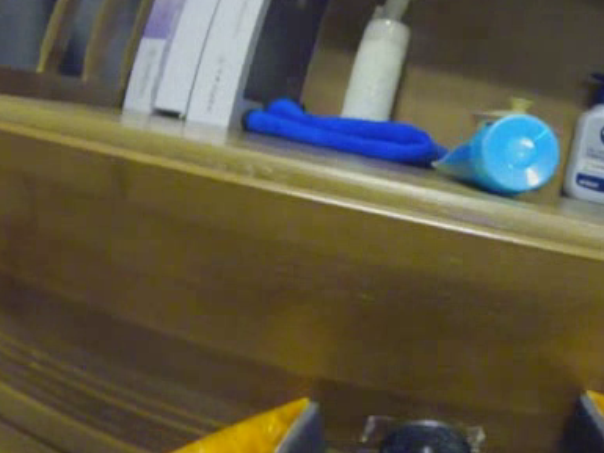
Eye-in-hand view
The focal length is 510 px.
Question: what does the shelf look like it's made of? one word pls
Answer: Wood

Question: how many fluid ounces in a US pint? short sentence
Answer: There are 16 US fluid ounces in a US pint.

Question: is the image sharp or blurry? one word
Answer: Blurry

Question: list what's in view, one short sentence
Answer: A wooden shelf holds some slim upright boxes, a blue cloth, a light blue tube, a pale bottle and part of a white bottle, with orange and dark gripper parts at the bottom edge.

Question: the point at (61, 127) further from lens than pixel (392, 389)
Reply YES or NO.
Answer: YES

Question: dist pixel (185, 27) to the point at (61, 127)? In mm, please. Tell me briefly.
Answer: Close to 228 mm.

